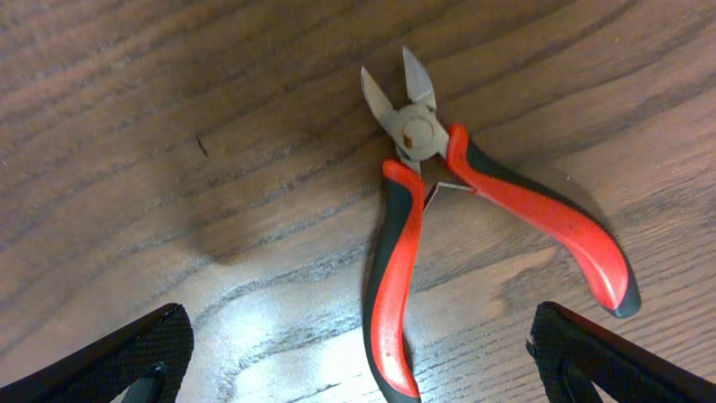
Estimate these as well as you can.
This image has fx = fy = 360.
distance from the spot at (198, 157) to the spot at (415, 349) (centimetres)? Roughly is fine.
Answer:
It comes to 9 centimetres.
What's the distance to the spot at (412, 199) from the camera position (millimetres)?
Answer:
99 millimetres.
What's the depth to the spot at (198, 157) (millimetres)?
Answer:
Roughly 106 millimetres.
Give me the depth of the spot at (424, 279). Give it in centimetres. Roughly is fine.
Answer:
12 centimetres or so.
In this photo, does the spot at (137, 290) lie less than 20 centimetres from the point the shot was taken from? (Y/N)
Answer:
Y
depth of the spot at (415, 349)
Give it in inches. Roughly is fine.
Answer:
Depth: 5 inches.
